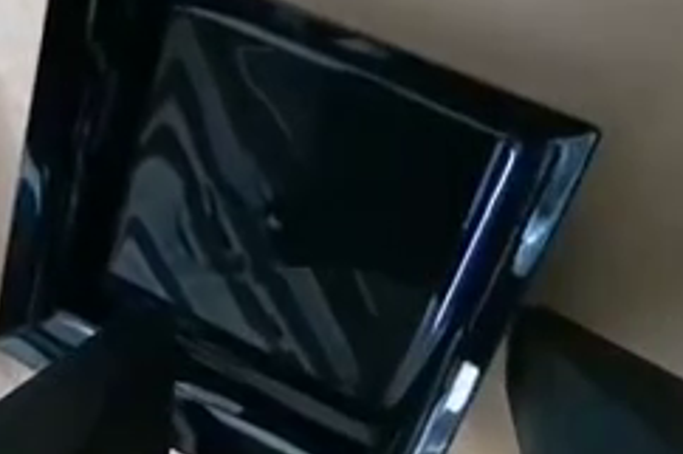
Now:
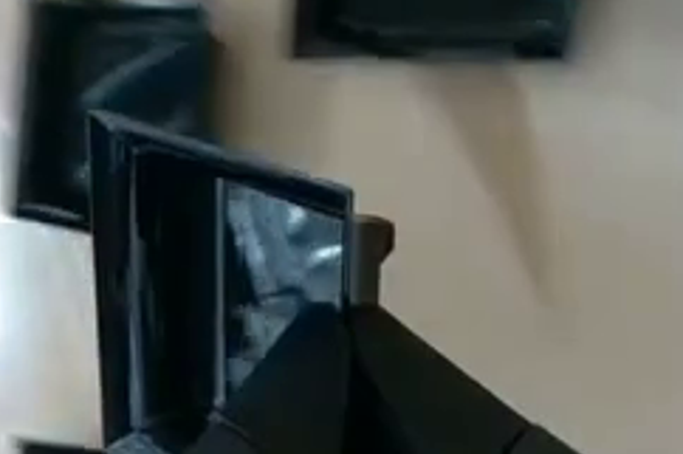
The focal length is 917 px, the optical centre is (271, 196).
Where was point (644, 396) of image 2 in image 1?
out of view
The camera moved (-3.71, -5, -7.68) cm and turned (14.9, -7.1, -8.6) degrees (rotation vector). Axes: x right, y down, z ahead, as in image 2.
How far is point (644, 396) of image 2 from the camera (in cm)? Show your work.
Match in image 1: out of view, so can't triangulate
Depth ≈ 17.9 cm
